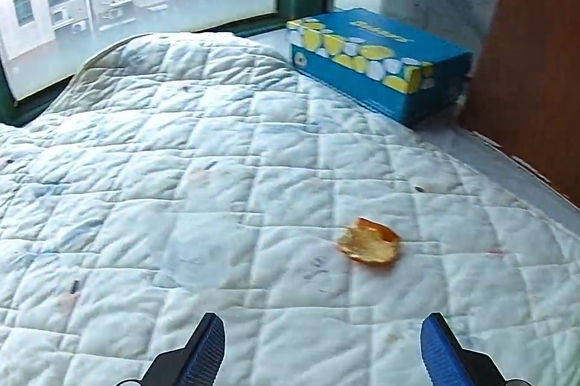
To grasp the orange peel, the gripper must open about 0.033 metres.
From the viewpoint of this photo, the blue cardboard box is 0.372 metres away.
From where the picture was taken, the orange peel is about 0.291 metres away.
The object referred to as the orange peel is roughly 0.048 metres long.
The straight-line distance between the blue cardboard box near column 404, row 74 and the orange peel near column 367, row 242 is 0.209 metres.
